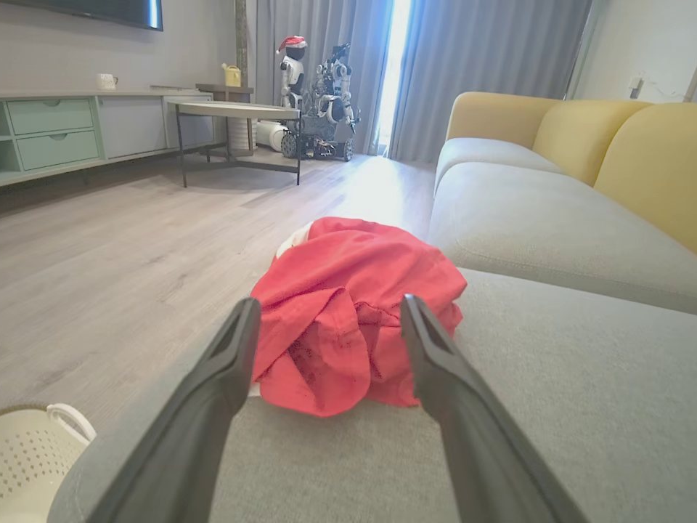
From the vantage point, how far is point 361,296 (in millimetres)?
271

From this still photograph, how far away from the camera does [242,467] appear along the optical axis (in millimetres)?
221

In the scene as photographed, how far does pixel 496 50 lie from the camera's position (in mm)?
3244

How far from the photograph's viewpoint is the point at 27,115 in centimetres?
142.6

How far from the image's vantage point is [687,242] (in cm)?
88.2

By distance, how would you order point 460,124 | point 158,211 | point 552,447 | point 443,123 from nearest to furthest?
point 552,447, point 158,211, point 460,124, point 443,123

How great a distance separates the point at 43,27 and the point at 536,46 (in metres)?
3.56

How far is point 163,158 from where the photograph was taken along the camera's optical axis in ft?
8.90

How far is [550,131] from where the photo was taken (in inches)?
88.63

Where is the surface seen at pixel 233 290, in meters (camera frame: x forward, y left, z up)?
(1.100, 0.365, -0.091)

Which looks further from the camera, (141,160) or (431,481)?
(141,160)

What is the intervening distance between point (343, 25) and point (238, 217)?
9.035 feet

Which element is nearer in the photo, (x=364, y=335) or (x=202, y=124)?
(x=364, y=335)

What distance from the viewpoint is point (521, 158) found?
5.994ft

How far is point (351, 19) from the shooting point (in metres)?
3.42

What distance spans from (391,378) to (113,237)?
148.2 centimetres

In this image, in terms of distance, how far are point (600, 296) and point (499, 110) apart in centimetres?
258.8

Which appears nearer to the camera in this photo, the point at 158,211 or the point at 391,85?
the point at 158,211

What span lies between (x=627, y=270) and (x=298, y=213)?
143.7cm

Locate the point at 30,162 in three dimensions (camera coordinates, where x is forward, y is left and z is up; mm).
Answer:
(1479, 1429, 450)

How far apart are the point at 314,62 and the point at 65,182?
2.62 m

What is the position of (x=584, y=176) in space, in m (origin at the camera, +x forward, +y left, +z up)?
(1.619, -1.043, 0.374)

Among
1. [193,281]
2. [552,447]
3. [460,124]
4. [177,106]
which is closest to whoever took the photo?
[552,447]
